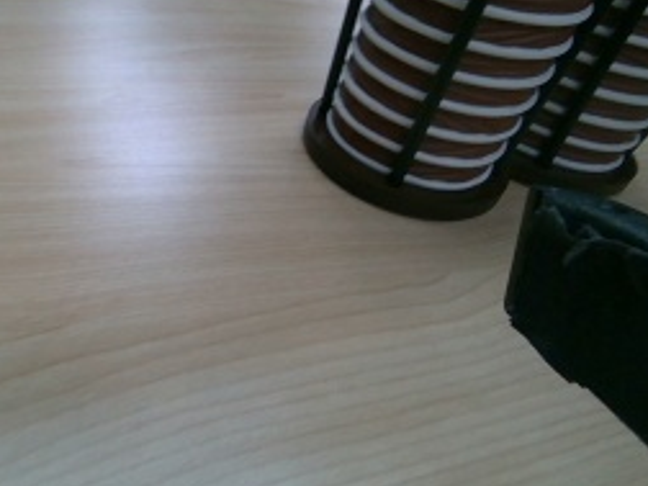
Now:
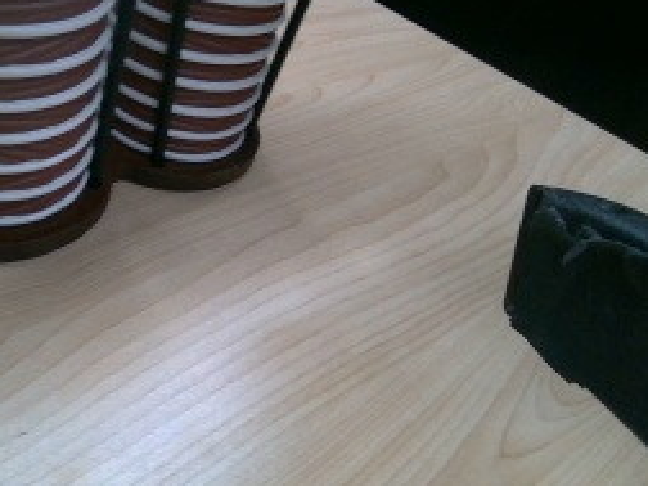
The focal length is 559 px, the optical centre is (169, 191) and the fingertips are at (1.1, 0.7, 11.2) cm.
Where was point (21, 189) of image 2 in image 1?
[461, 158]
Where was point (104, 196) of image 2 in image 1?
[504, 185]
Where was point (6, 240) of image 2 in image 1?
[436, 201]
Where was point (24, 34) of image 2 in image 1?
[539, 22]
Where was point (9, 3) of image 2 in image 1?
out of view
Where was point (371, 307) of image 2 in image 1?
out of view
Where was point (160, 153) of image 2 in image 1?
[550, 157]
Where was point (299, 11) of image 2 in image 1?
out of view
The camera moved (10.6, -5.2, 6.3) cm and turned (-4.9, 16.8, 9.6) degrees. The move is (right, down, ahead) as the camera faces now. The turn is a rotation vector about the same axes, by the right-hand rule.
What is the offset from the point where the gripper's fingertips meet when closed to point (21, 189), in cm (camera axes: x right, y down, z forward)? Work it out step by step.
In image 1: (461, 158)
Lens distortion: small
With the camera's turn undone = (461, 158) rotated by (4.9, -16.8, -9.6) degrees = (266, 84)
Disparity in x = 266 − 21 = 245 px
Pixels from centre = 266 − 169 = 97 px
Depth = (focal length × move right − pixels from centre × move ahead) / disparity = (559 × 10.6 − 97 × 6.3) / 245 = (5925.4 − 611.1) / 245 = 5314.3 / 245 = 21.7 cm
Right of the camera = (x − centre x) × depth / focal length = (21 − 169) × 21.7 / 559 = -5.7 cm
Down from the camera = (y − centre y) × depth / focal length = (189 − 191) × 21.7 / 559 = -0.1 cm
Offset = (right, down, depth) − fingertips = (-5.7, -0.1, 21.7) − (1.1, 0.7, 11.2) = (-6.8, -0.8, 10.5) cm
Between the fingers? no
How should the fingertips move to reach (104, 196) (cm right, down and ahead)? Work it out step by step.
In image 1: (504, 185)
Lens distortion: small
With the camera's turn undone = (504, 185) rotated by (4.9, -16.8, -9.6) degrees = (303, 103)
Disparity in x = 303 − 104 = 199 px
Pixels from centre = 303 − 169 = 134 px
Depth = (focal length × move right − pixels from centre × move ahead) / disparity = (559 × 10.6 − 134 × 6.3) / 199 = (5925.4 − 844.2) / 199 = 5081.2 / 199 = 25.5 cm
Right of the camera = (x − centre x) × depth / focal length = (104 − 169) × 25.5 / 559 = -3.0 cm
Down from the camera = (y − centre y) × depth / focal length = (196 − 191) × 25.5 / 559 = 0.2 cm
Offset = (right, down, depth) − fingertips = (-3.0, 0.2, 25.5) − (1.1, 0.7, 11.2) = (-4.1, -0.5, 14.3) cm
Between the fingers? no
